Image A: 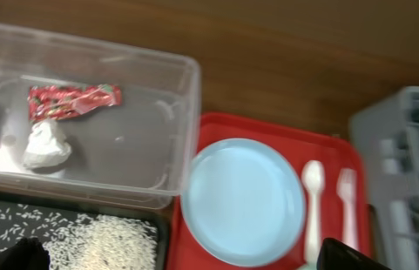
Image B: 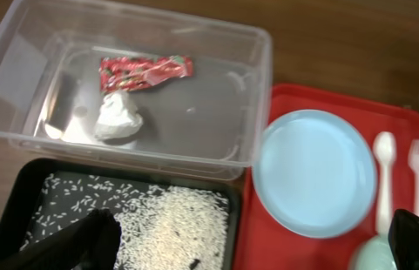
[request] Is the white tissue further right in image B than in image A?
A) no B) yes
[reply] B) yes
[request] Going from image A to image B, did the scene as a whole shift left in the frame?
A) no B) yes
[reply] A) no
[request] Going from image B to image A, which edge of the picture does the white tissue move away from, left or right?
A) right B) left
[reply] A) right
